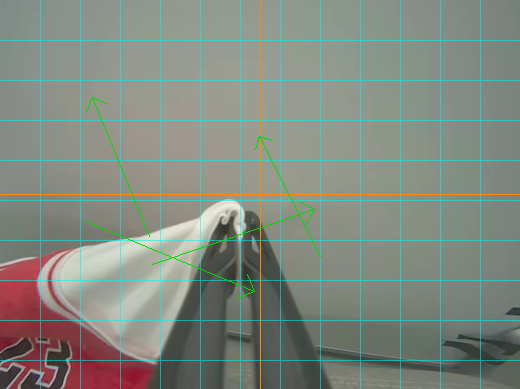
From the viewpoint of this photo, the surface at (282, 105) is 0.24 meters away.
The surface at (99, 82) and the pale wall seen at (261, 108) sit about 0.15 meters from each other.
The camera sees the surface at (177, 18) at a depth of 0.20 meters.
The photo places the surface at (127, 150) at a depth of 0.27 meters.
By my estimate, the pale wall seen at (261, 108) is 0.24 meters from the camera.
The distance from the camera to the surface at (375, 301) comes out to 0.43 meters.
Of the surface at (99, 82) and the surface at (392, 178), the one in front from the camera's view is the surface at (99, 82).
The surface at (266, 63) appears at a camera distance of 0.22 meters.
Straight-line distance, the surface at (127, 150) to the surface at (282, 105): 0.17 meters.
